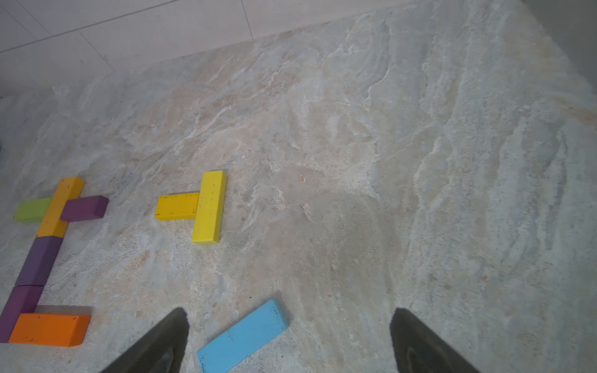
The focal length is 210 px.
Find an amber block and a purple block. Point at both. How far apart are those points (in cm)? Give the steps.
Amber block: pixel (62, 207), depth ≈ 31.6 cm
Purple block: pixel (84, 208), depth ≈ 30.7 cm
Gap in the image plane ≈ 4.3 cm
Depth gap = 31.6 - 30.7 = 0.9 cm
Distance = √(gap in the image plane² + depth gap²) = √(4.3² + 0.9²) = 4.4 cm
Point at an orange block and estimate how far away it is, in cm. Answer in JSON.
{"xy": [50, 329], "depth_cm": 24.1}
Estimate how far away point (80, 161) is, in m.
0.374
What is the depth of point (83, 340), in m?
0.243
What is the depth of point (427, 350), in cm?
7.0
